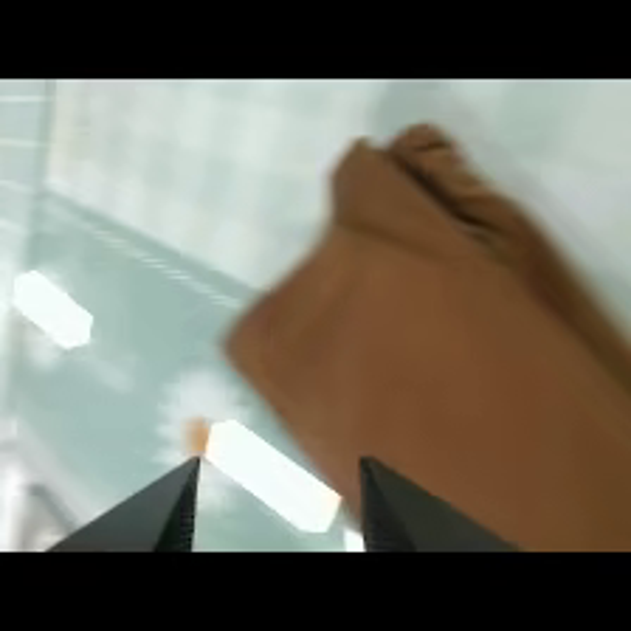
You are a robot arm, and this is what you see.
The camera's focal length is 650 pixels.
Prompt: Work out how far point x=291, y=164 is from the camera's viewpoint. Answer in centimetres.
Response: About 42.4 centimetres.

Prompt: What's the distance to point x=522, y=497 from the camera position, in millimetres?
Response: It's about 321 millimetres away.

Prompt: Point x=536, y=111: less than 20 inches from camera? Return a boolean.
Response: True

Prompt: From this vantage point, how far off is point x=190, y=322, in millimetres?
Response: The depth is 535 millimetres.

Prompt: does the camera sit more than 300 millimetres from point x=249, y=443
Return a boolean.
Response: True

